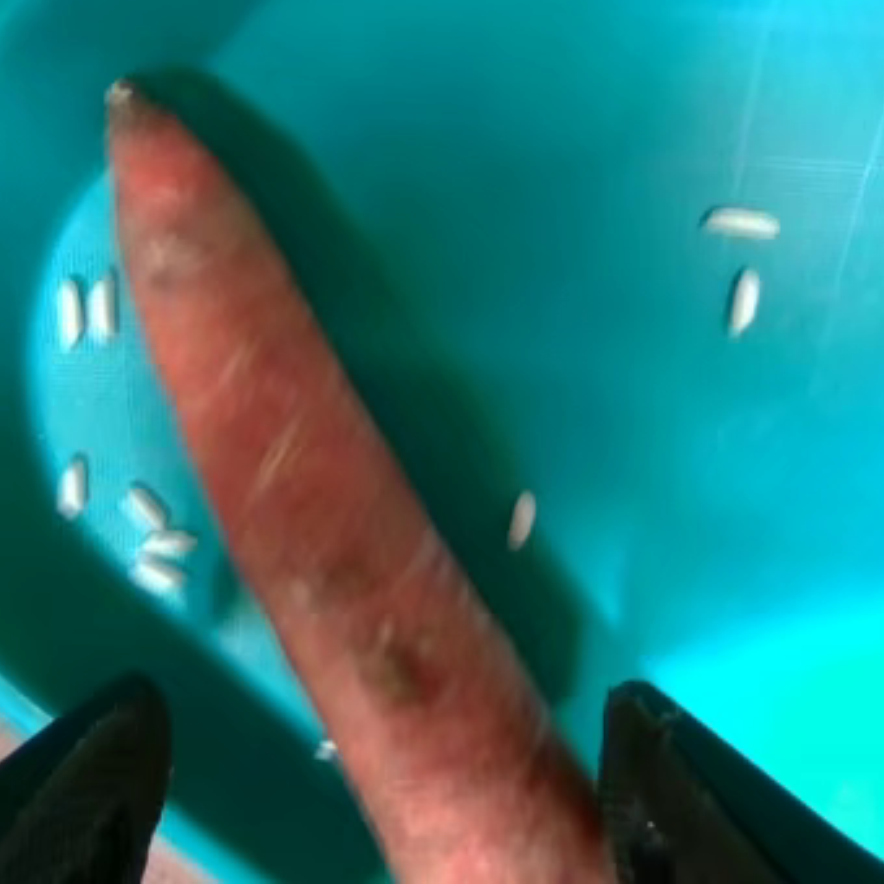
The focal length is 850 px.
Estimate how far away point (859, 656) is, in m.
0.109
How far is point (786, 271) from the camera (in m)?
0.089
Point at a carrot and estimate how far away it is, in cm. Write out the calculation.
Pixel: (474, 791)
Opposite edges: (235, 555), (395, 464)
Apparent span = sqrt((395 - 235)**2 + (555 - 464)**2) = 184 px
True span ~ 1.9 cm
Distance from the camera = focal length * true span / apparent span = 850 * 1.9 / 184 = 8.8 cm
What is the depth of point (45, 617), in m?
0.100
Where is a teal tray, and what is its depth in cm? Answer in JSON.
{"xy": [880, 531], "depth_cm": 10.1}
